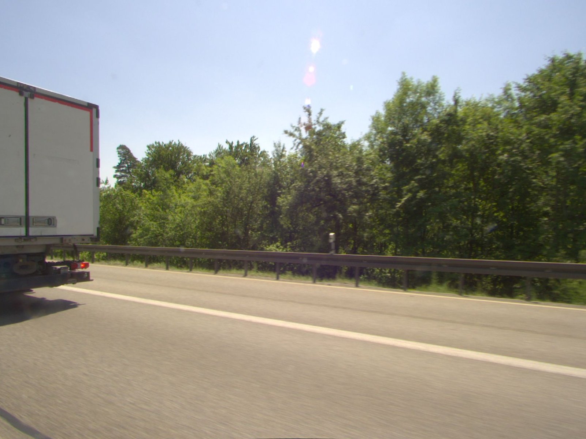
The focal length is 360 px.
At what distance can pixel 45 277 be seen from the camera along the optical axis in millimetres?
6560

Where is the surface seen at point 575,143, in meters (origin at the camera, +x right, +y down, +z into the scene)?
(9.97, -2.59, 12.74)

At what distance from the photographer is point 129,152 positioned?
71788mm

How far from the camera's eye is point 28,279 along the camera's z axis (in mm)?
6129

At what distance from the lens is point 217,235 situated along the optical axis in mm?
25118

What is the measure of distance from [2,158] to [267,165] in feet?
59.0

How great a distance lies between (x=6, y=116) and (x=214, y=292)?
4.99 meters

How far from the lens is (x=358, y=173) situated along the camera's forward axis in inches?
628

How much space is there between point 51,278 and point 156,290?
8.46 feet

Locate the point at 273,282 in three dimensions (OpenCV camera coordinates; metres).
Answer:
(-0.54, 1.70, 10.04)

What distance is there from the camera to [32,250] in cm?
640

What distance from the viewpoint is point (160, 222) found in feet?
93.4

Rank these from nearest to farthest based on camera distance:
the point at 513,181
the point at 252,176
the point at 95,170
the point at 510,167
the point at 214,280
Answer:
1. the point at 95,170
2. the point at 214,280
3. the point at 510,167
4. the point at 513,181
5. the point at 252,176

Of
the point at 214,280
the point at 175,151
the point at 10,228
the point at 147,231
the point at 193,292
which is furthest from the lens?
the point at 175,151

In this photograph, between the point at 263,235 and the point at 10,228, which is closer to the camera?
the point at 10,228

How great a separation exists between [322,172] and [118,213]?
1845 cm

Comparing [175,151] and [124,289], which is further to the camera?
[175,151]

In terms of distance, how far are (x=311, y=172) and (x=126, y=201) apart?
61.9 feet

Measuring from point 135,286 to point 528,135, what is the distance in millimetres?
14930

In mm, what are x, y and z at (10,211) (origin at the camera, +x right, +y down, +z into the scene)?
(-4623, -122, 5882)

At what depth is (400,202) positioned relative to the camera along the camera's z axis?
14700 millimetres

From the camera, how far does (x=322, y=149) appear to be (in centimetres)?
1650
